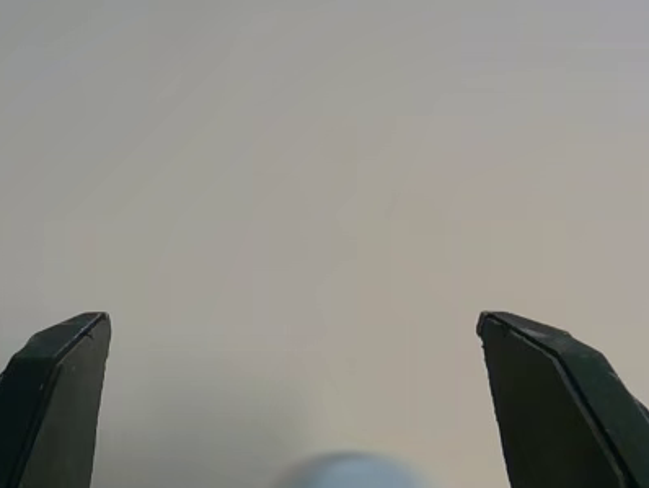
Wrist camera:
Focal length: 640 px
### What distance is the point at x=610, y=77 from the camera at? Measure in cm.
Around 38.2 cm.

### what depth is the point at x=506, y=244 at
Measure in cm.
Around 29.4 cm.

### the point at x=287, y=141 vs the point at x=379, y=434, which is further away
The point at x=287, y=141.

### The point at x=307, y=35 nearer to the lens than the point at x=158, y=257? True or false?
False.

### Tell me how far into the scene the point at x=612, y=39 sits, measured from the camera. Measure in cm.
Around 40.8 cm.

